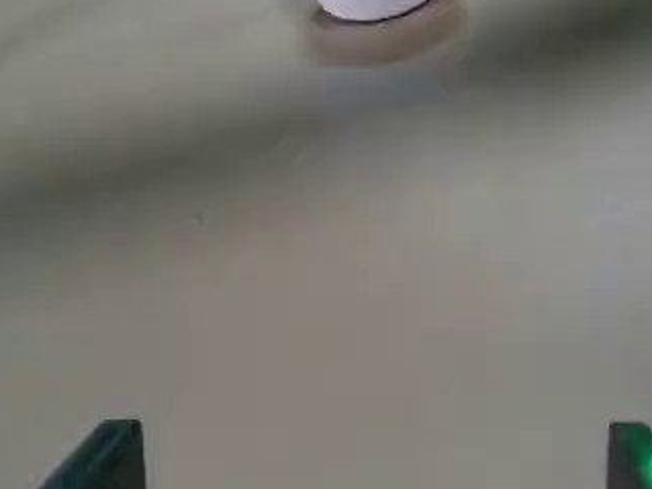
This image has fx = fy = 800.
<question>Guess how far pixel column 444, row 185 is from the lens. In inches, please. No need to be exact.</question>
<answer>roughly 17 inches</answer>
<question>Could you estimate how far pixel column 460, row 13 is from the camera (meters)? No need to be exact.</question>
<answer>roughly 0.56 meters</answer>
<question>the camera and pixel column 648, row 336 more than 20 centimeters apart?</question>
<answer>yes</answer>
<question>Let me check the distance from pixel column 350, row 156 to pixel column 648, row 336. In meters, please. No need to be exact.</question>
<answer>roughly 0.21 meters</answer>
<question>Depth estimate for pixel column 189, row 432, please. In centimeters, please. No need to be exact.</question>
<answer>roughly 37 centimeters</answer>
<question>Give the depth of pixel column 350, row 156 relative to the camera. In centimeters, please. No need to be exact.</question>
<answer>roughly 48 centimeters</answer>
